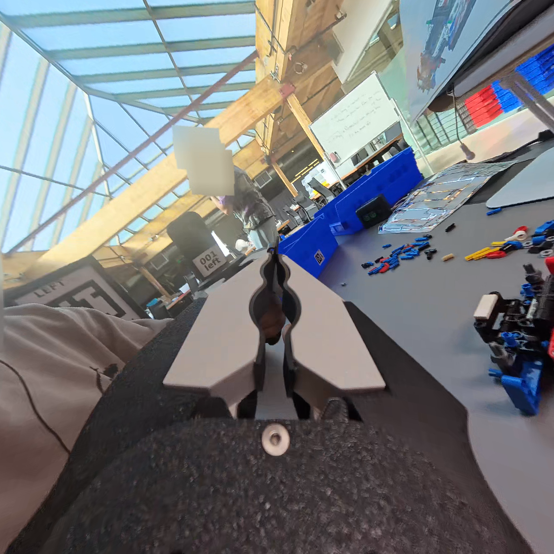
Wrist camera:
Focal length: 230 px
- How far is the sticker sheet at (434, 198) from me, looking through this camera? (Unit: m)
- The sticker sheet at (434, 198) sits about 0.454 m away.
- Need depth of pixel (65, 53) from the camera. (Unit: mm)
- It's 4087 mm away.
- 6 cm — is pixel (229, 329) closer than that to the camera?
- No.
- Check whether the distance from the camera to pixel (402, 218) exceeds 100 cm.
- No.
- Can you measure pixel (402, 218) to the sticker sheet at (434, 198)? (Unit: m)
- About 0.064 m apart.
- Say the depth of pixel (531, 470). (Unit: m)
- It's 0.111 m away.
